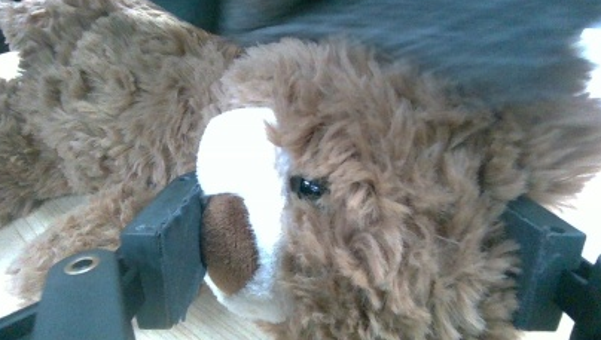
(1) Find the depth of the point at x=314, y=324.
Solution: 2.8 inches
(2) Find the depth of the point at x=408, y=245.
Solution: 2.7 inches
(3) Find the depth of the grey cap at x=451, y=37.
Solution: 2.8 inches
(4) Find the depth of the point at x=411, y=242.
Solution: 2.7 inches
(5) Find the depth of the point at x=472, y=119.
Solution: 2.8 inches
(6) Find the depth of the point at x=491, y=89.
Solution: 2.8 inches
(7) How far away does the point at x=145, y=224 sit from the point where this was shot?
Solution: 2.6 inches
